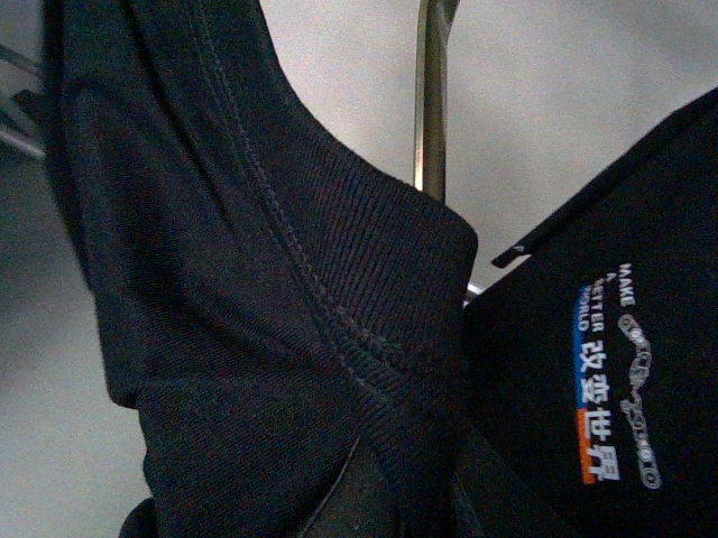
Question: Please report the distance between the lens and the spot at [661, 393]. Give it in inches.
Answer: 15.2 inches.

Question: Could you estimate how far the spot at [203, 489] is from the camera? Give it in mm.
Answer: 96 millimeters.

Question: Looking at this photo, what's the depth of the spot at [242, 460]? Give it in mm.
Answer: 94 millimeters.

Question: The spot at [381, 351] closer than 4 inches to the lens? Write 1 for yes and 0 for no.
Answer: 1

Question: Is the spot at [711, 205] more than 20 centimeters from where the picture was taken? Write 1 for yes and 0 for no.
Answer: 1

